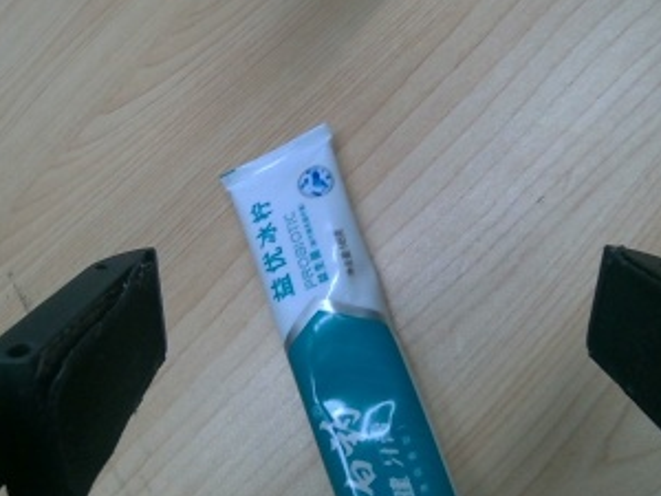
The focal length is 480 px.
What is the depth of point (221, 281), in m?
0.18
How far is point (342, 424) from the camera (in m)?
0.14
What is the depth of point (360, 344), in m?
0.15
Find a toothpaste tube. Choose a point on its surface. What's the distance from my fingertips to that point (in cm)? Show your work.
Where the fingertips would meet: pixel (367, 267), depth: about 11.2 cm
Toothpaste tube: pixel (384, 464), depth: about 13.5 cm
Forward = object depth - fingertip depth = 13.5 - 11.2 = 2.3 cm
Right of the fingertips: about 0.7 cm
Down from the fingertips: about 5.7 cm
Distance = sqrt(forward^2 + right^2 + down^2) = sqrt(2.3^2 + 0.7^2 + 5.7^2) = 6.2 cm
